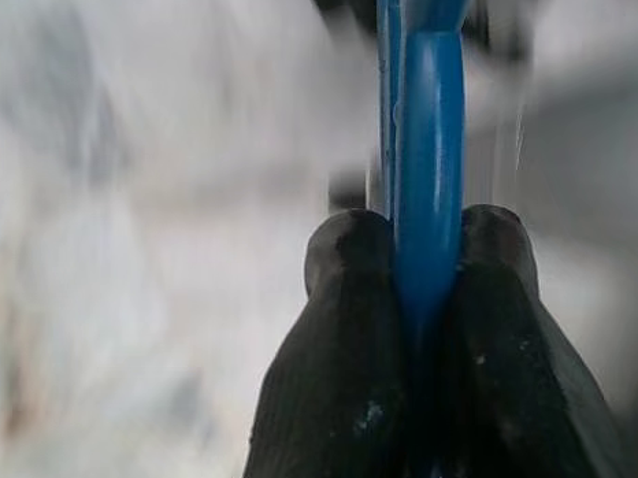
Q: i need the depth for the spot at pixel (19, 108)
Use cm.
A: Looks like 77.7 cm.
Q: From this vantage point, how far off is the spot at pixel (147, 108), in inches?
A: It's about 30.5 in away.
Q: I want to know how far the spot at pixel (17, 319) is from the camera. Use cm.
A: It's about 79.6 cm away.
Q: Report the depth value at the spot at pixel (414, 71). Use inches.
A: Its depth is about 2.7 in.
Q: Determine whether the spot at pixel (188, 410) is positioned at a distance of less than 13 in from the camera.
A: no
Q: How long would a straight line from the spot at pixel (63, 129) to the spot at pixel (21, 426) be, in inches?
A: 16.5 in or so.
